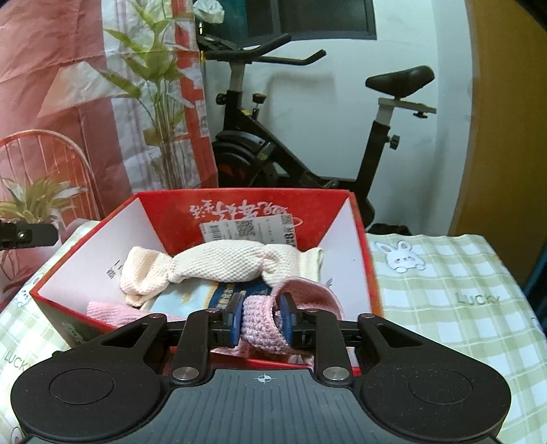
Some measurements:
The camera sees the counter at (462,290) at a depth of 28.7 centimetres.
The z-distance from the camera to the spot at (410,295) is 30.2 centimetres.
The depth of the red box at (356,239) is 22.2 centimetres.
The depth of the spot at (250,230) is 34.1 centimetres.
